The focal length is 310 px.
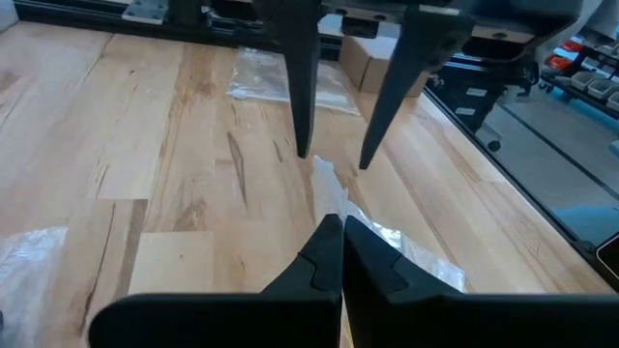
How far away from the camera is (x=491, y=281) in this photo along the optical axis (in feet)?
0.769

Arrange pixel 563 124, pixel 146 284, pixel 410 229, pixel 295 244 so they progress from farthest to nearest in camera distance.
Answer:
pixel 563 124 → pixel 410 229 → pixel 295 244 → pixel 146 284

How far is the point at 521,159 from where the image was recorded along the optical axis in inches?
74.49

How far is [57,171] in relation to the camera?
22.8cm

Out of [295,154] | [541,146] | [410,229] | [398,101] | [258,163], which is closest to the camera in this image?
[398,101]

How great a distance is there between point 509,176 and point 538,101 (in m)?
3.148

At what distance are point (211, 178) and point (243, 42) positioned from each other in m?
0.295

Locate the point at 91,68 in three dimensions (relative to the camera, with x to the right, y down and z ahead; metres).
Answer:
(-0.245, -0.121, 0.345)

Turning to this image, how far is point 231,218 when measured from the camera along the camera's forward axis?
0.753ft

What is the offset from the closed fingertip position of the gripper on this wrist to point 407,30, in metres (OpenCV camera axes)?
(0.032, -0.084, 0.028)

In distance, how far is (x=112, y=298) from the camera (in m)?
0.170

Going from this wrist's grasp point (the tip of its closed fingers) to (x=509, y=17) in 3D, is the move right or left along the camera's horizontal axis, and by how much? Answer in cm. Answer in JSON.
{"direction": "right", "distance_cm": 7.7}

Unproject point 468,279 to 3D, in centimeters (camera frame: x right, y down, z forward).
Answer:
(11.7, 7.7, 23.2)

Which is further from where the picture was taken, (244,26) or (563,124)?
(563,124)

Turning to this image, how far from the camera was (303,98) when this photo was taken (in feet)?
0.506

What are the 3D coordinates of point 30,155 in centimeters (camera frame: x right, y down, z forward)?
(-21.3, -1.6, 23.4)

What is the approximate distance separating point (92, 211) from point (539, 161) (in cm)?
231.2

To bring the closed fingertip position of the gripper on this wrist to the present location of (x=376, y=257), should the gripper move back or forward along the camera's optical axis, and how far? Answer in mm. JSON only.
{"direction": "back", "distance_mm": 37}

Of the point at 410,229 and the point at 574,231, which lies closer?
the point at 410,229

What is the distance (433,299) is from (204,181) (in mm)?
235

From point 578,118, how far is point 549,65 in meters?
0.658

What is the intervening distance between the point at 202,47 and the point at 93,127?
228 mm

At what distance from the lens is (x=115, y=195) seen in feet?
0.729

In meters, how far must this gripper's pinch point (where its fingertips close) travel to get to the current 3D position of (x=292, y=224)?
0.131

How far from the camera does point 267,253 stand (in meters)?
0.213

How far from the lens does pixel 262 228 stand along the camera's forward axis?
228 millimetres
